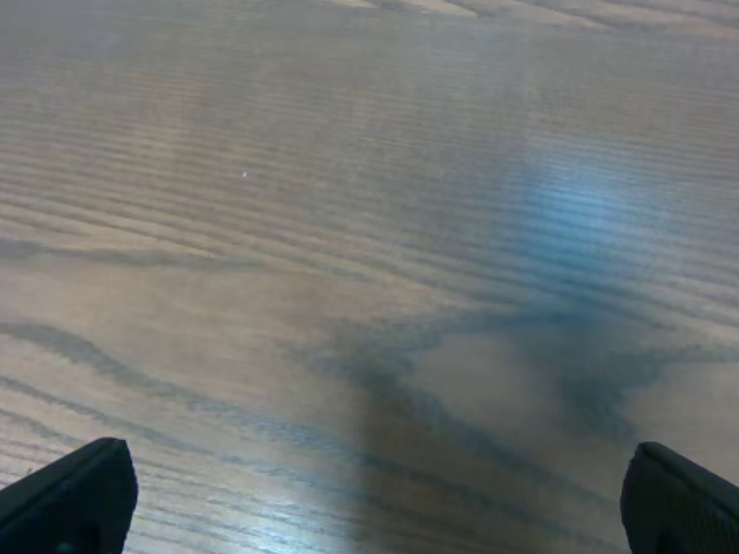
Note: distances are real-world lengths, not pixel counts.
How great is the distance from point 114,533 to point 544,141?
252 mm

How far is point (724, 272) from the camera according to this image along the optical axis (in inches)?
9.21

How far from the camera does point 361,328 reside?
238 millimetres

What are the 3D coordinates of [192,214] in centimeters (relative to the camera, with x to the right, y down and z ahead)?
(-8.9, -3.2, 27.2)

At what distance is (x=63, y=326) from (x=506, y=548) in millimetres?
216

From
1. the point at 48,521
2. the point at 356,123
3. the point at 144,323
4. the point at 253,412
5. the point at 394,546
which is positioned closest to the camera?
the point at 48,521

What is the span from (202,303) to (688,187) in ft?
0.776

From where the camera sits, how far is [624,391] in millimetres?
216

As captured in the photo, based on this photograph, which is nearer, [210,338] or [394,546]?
[394,546]

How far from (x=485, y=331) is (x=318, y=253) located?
3.36 inches

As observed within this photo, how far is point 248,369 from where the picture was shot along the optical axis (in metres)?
0.234

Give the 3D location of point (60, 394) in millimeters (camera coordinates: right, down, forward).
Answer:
(-137, 52, 237)

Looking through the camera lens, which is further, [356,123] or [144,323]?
[356,123]

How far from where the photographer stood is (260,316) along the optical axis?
245 millimetres

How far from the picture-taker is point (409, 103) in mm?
291

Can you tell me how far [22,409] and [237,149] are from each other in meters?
0.160

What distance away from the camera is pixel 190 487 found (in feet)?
0.707

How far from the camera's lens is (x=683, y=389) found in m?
0.215

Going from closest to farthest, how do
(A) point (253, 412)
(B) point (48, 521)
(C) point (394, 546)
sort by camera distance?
(B) point (48, 521) < (C) point (394, 546) < (A) point (253, 412)

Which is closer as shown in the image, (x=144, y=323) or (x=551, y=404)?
(x=551, y=404)

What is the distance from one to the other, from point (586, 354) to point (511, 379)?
3.3 centimetres

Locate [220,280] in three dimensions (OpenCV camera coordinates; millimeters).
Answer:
(-70, 2, 255)

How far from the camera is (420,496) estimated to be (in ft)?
0.677
